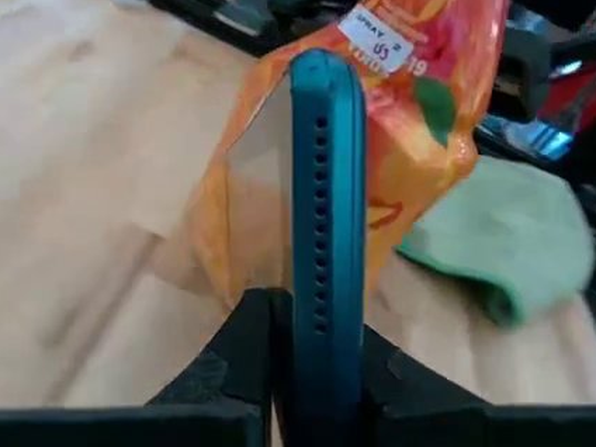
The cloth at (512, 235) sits 0.397 m from the camera.
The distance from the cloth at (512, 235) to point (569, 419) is 0.392 m.
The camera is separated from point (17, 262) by 0.222 m.
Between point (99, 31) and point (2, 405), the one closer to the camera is point (2, 405).
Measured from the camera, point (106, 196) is 0.281 m away.
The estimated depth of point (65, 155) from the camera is 0.290 m.
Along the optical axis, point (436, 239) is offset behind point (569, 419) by 0.342 m.
